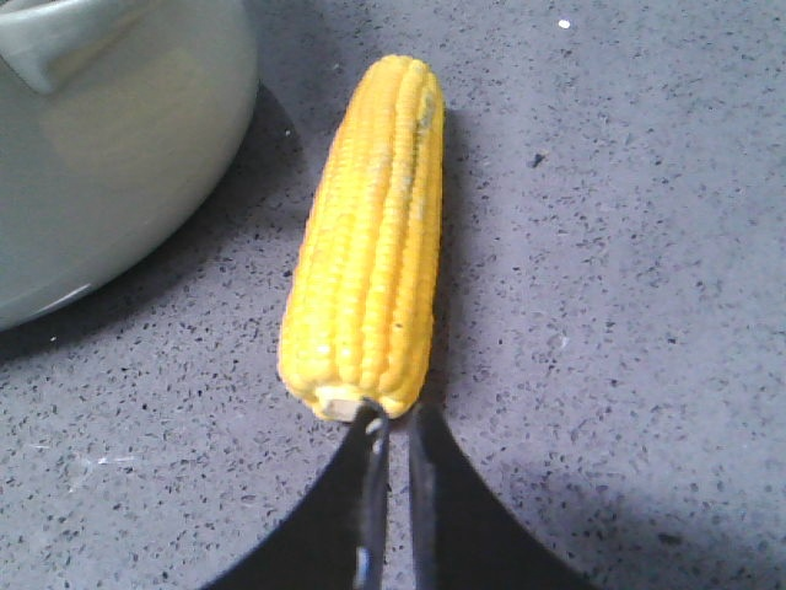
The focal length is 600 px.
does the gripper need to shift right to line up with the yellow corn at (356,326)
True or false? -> False
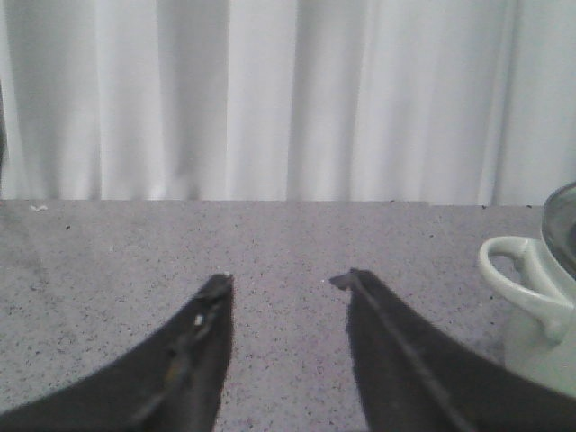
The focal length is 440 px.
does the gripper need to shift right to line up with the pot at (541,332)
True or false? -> True
